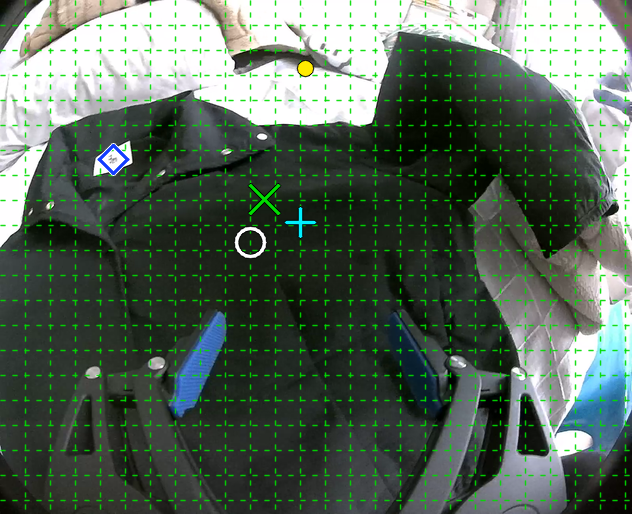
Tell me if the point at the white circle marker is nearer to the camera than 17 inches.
yes
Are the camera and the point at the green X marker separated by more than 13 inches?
no
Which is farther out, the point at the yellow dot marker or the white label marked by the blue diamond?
the point at the yellow dot marker
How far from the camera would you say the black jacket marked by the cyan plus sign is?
8.9 inches
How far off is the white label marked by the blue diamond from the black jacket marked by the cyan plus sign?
11.3 inches
